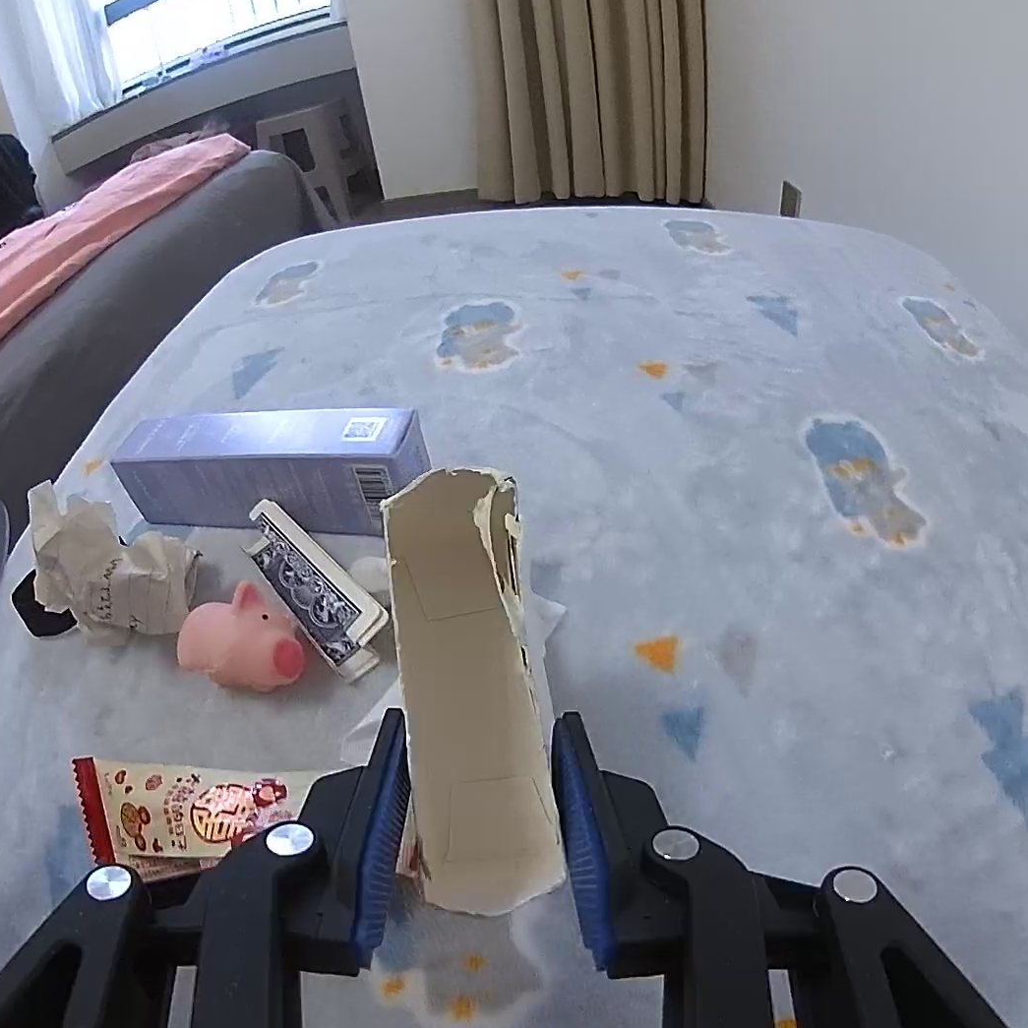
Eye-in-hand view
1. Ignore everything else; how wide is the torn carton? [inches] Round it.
1 inch
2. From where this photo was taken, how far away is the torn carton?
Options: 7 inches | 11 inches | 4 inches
4 inches
